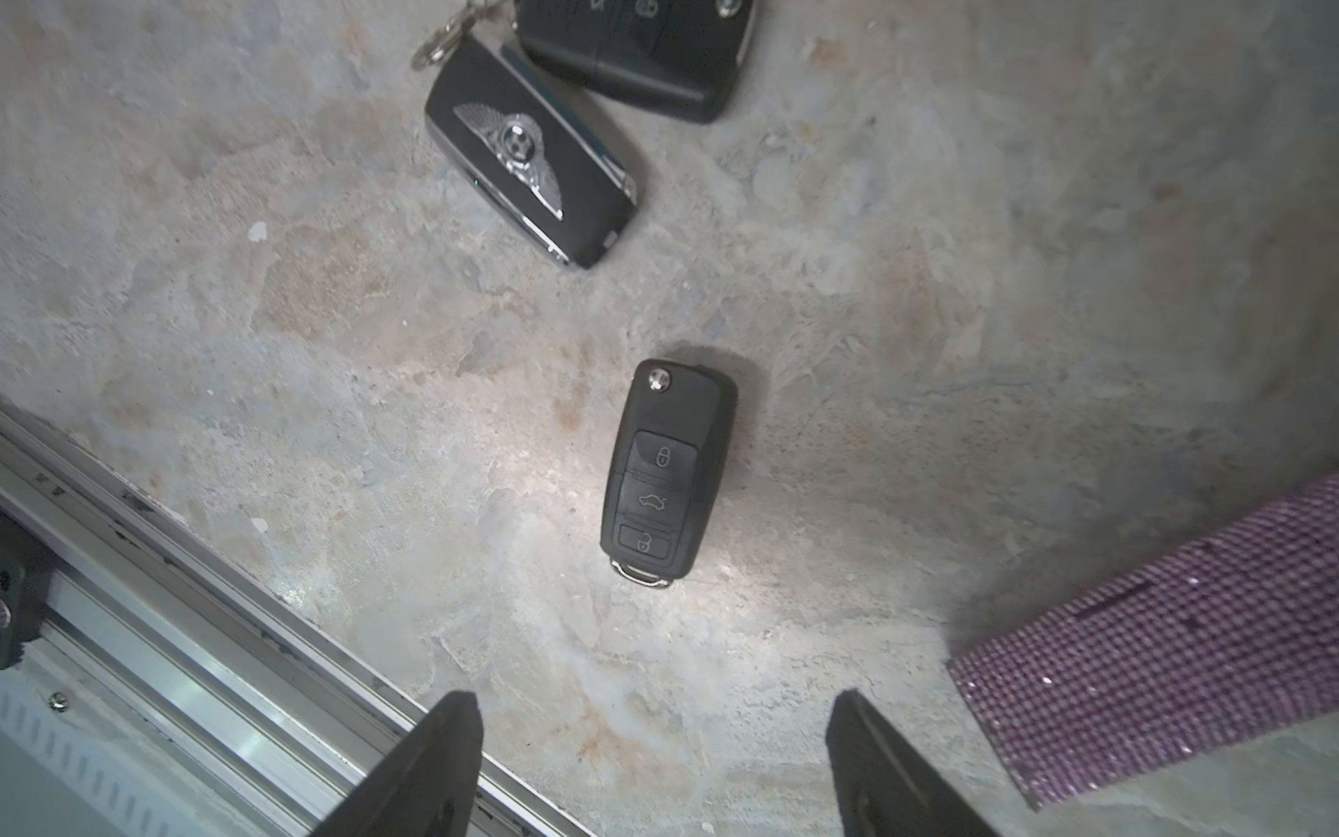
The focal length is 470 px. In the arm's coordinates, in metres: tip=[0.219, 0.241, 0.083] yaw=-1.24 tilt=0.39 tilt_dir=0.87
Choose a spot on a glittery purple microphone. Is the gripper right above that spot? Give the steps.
Glittery purple microphone: pixel (1160, 638)
Where the gripper would land: (697, 566)
Error right in the image ~ 0.114 m
Error up in the image ~ 0.006 m, ignoring height (the point only appears below the landing spot because of the viewpoint)
Image right, in the arm's axes = (cos(yaw), sin(yaw)) = (cos(-1.24), sin(-1.24)) = (0.325, -0.946)
Image up, in the arm's axes = (-sin(yaw), cos(yaw)) = (0.946, 0.325)
Move = error right * image right + error up * image up = 0.114 * (0.325, -0.946) + 0.006 * (0.946, 0.325) = (0.043, -0.106) m
New position = tip + move = (0.219, 0.241) + (0.043, -0.106) = (0.262, 0.135) m
Distance to move = sqrt(0.043**2 + (-0.106)**2) = 0.114 m
Lined up (within 0.02 m)? 0.114 >= 0.02, so no
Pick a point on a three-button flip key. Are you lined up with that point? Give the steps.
Three-button flip key: pixel (671, 471)
Where the gripper would land: (697, 566)
Error right in the image ~ -0.006 m
Error up in the image ~ 0.035 m
Image right, in the arm's axes = (cos(yaw), sin(yaw)) = (cos(-1.24), sin(-1.24)) = (0.325, -0.946)
Image up, in the arm's axes = (-sin(yaw), cos(yaw)) = (0.946, 0.325)
Move = error right * image right + error up * image up = -0.006 * (0.325, -0.946) + 0.035 * (0.946, 0.325) = (0.031, 0.017) m
New position = tip + move = (0.219, 0.241) + (0.031, 0.017) = (0.250, 0.258) m
Distance to move = sqrt(0.031**2 + 0.017**2) = 0.035 m
Lined up (within 0.02 m)? 0.035 >= 0.02, so no
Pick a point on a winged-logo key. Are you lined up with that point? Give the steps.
Winged-logo key: pixel (528, 155)
Where the gripper would land: (697, 566)
Error right in the image ~ -0.049 m
Error up in the image ~ 0.122 m
Image right, in the arm's axes = (cos(yaw), sin(yaw)) = (cos(-1.24), sin(-1.24)) = (0.325, -0.946)
Image up, in the arm's axes = (-sin(yaw), cos(yaw)) = (0.946, 0.325)
Move = error right * image right + error up * image up = -0.049 * (0.325, -0.946) + 0.122 * (0.946, 0.325) = (0.099, 0.086) m
New position = tip + move = (0.219, 0.241) + (0.099, 0.086) = (0.318, 0.327) m
Distance to move = sqrt(0.099**2 + 0.086**2) = 0.131 m
Lined up (within 0.02 m)? 0.131 >= 0.02, so no
